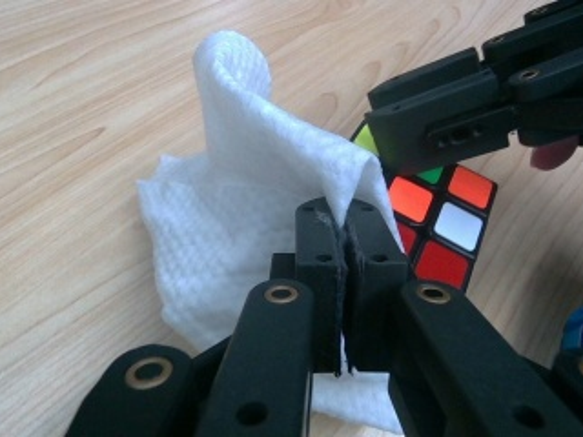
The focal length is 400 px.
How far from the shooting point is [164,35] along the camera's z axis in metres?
0.247

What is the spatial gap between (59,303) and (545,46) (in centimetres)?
20.2

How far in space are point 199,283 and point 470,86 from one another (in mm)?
95

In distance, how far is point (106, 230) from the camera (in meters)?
0.173

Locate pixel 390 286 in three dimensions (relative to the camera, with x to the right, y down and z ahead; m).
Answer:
(0.016, 0.011, 0.063)

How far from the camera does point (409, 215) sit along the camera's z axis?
0.130m

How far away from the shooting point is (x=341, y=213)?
8.0 cm

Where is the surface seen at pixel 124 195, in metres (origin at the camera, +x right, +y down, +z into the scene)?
(-0.077, -0.010, 0.183)

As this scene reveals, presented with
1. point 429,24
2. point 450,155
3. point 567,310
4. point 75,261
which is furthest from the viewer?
point 429,24

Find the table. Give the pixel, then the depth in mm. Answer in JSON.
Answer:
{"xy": [28, 137], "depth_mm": 192}

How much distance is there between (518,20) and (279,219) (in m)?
0.337

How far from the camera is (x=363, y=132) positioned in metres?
0.146

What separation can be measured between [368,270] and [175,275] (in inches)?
2.80

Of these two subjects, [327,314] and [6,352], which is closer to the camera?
[327,314]

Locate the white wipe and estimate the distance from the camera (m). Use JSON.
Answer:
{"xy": [248, 219], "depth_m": 0.105}

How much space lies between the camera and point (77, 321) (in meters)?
0.151

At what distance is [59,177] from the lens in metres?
0.183

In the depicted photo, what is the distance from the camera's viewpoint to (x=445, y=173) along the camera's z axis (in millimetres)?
140

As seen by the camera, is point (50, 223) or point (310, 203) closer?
point (310, 203)
